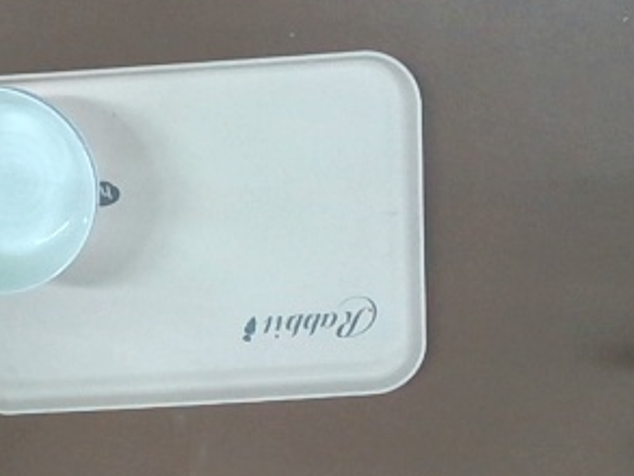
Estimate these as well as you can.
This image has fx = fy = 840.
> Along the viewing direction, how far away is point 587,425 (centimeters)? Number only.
59.5
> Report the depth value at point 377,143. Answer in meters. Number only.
0.530
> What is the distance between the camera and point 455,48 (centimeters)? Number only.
52.3
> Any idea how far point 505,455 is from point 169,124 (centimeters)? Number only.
31.6
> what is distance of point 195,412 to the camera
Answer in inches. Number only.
22.1
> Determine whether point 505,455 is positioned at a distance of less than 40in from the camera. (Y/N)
Y
